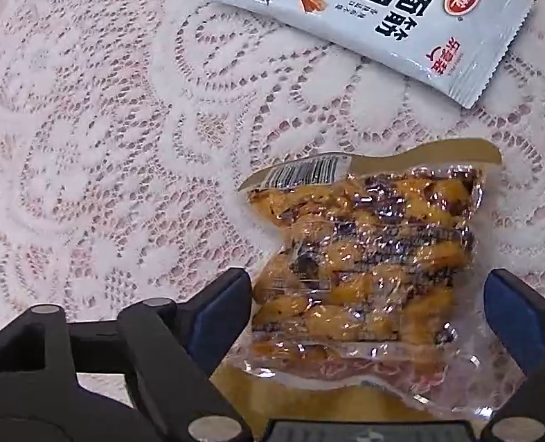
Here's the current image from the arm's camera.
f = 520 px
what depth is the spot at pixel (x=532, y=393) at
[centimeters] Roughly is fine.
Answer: Roughly 7 cm from the viewpoint.
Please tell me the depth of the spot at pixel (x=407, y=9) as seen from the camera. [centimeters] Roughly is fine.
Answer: Depth: 19 cm.
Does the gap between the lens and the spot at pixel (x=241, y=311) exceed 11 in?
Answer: nope
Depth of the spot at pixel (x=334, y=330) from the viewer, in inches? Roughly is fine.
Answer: It's about 6 in away.
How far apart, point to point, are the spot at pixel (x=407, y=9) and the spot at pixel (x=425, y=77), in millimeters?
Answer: Approximately 33 mm.
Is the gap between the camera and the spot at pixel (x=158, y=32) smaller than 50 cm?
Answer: yep
